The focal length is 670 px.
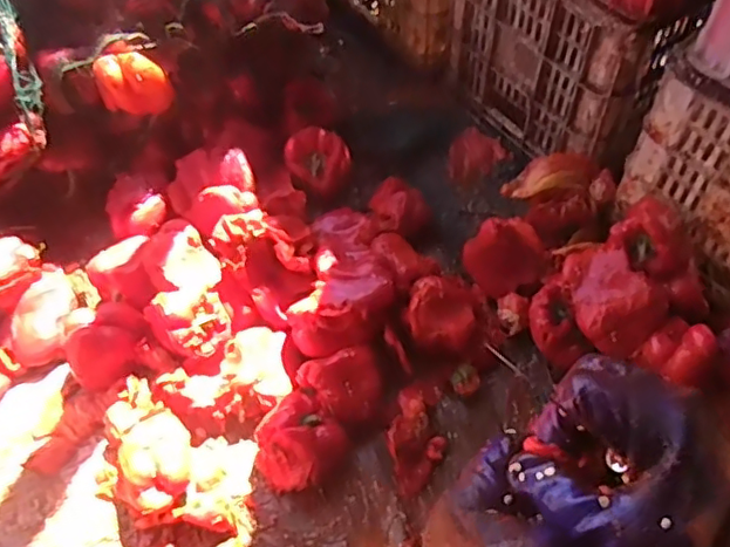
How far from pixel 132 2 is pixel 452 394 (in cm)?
65.5

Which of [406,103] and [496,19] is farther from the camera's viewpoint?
[406,103]

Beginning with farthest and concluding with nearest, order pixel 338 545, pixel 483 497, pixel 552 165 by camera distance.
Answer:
pixel 552 165 > pixel 338 545 > pixel 483 497

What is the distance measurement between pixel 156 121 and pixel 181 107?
0.043 m

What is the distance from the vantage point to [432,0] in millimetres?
1053

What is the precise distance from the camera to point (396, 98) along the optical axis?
3.623 feet

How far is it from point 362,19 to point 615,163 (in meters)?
0.536

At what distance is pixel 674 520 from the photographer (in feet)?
0.886

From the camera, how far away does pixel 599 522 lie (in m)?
0.283

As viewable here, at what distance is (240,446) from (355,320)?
0.213m

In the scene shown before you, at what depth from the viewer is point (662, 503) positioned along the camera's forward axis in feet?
0.893

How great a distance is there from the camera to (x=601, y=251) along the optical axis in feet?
2.782

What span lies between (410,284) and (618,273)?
0.852 feet

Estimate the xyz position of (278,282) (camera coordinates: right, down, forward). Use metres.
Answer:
(-0.117, 0.014, 0.907)

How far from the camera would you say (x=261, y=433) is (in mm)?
765

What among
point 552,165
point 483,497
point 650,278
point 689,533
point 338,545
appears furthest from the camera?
point 552,165

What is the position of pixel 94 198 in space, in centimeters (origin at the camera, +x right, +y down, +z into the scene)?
(-40.9, -11.2, 103.5)

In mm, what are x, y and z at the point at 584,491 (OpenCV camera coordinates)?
(101, 100, 297)

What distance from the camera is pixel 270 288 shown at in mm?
899

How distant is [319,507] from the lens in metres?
0.767

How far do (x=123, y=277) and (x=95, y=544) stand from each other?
323 millimetres

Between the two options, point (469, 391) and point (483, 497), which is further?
point (469, 391)

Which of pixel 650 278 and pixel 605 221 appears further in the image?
pixel 605 221
